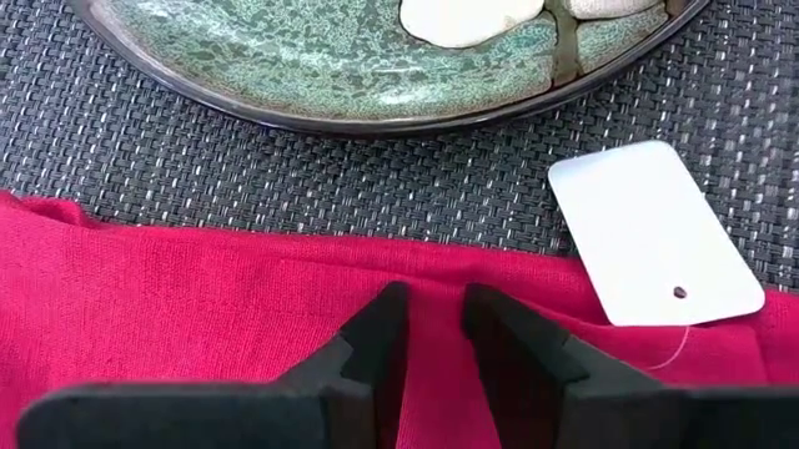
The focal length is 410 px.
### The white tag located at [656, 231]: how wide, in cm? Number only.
3.7

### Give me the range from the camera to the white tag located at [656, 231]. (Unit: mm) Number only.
104

